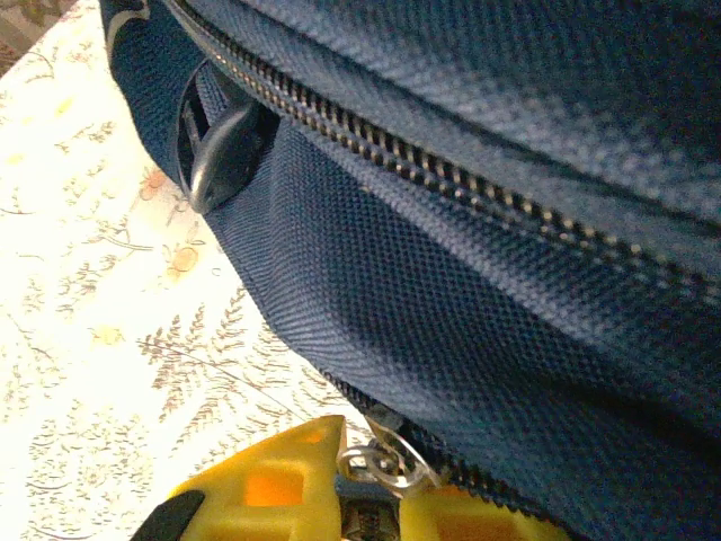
From the bag located at (x=473, y=293) to the spot at pixel (x=169, y=214) it is 17.5 cm.
The z-distance from the camera to the bag located at (x=473, y=293) is 6.1 cm.
The distance between the lens and the spot at pixel (x=205, y=432) is 14.4 cm.
The 3D distance between the spot at pixel (x=65, y=59) and the spot at pixel (x=23, y=97) comes to 4.3 cm.
The distance of the spot at pixel (x=88, y=377) from the spot at pixel (x=621, y=170) is about 19.7 cm.
Looking through the camera, the spot at pixel (x=88, y=377) is about 17.5 cm away.
Seen from the camera, the spot at pixel (x=23, y=97) lies further off than the spot at pixel (x=115, y=437) by about 16.7 cm.
